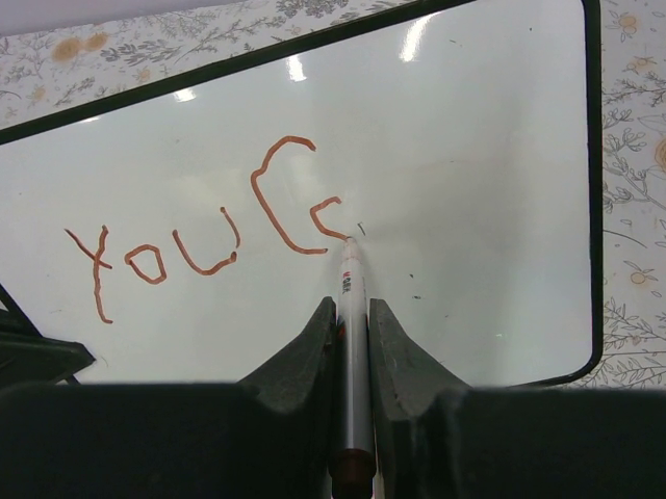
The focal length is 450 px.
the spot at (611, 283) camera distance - 29.0 cm
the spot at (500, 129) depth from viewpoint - 18.1 cm
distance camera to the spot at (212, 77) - 18.2 cm
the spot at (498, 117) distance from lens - 17.9 cm
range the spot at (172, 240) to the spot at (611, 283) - 27.4 cm
